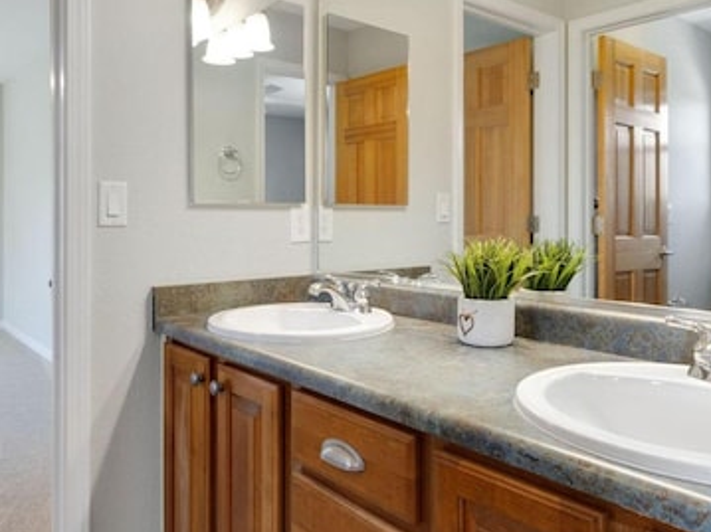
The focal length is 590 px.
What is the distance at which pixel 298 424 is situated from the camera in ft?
3.86

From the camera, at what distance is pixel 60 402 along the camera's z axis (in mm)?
1527

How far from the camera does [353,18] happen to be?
1.89 meters

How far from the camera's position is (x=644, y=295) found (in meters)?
1.24

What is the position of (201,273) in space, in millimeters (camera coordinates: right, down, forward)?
(-462, 21, 1749)

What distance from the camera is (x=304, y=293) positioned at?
6.49ft

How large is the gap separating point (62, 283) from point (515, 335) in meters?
1.14

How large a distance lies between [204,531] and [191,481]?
126 mm

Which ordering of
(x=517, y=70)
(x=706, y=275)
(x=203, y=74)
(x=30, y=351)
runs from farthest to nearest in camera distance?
(x=30, y=351), (x=203, y=74), (x=517, y=70), (x=706, y=275)

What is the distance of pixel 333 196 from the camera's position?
78.4 inches

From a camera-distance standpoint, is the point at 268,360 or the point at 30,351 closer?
the point at 268,360

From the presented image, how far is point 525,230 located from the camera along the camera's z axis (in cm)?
145

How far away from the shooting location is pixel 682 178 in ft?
3.81

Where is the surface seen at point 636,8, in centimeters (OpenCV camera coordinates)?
(59, -54, 121)

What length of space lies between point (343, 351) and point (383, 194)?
751 mm

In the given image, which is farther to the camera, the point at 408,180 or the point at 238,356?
the point at 408,180

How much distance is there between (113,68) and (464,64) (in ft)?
3.10

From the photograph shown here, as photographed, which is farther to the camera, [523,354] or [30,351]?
[30,351]

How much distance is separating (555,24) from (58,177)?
4.19 ft

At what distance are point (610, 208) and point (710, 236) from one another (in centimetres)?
21

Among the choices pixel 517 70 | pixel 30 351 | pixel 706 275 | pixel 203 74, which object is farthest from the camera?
pixel 30 351

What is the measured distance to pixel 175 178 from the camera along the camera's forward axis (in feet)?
5.51

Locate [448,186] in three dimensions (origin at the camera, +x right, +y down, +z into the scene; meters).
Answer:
(0.27, -0.23, 1.68)
